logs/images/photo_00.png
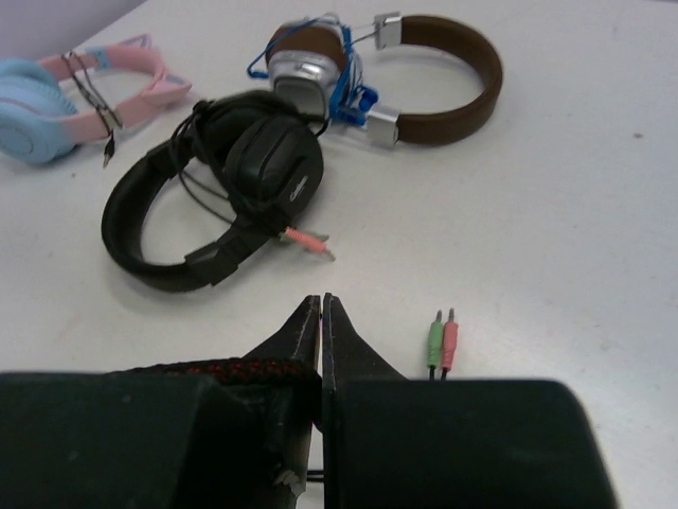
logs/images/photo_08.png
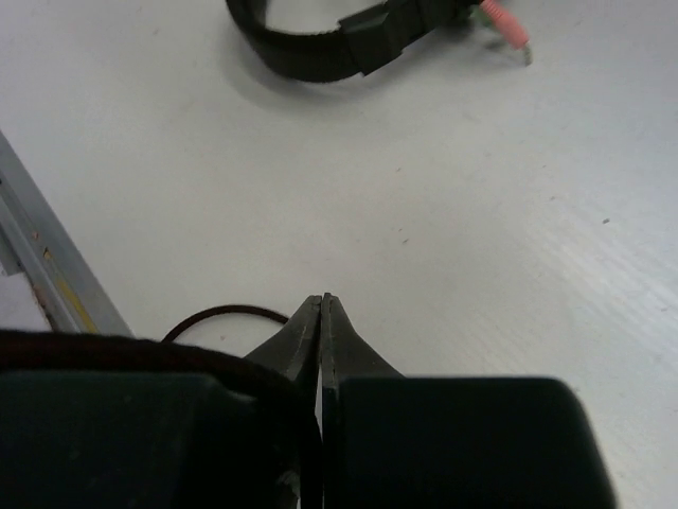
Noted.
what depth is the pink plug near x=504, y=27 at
207 millimeters
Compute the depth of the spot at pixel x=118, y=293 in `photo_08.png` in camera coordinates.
230 millimeters
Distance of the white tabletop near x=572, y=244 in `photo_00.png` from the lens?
291 millimeters
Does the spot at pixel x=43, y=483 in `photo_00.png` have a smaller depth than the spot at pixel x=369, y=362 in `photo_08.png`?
Yep
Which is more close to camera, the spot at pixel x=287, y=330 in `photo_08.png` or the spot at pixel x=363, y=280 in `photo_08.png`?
The spot at pixel x=287, y=330 in `photo_08.png`
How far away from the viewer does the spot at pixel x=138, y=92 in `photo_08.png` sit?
286 millimeters
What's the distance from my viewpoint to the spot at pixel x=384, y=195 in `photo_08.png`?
216 millimeters
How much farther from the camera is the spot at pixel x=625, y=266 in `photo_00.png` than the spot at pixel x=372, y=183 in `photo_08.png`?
55 millimeters
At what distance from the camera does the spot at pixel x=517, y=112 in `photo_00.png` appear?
374 millimeters
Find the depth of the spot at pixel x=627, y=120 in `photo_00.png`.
347 millimeters
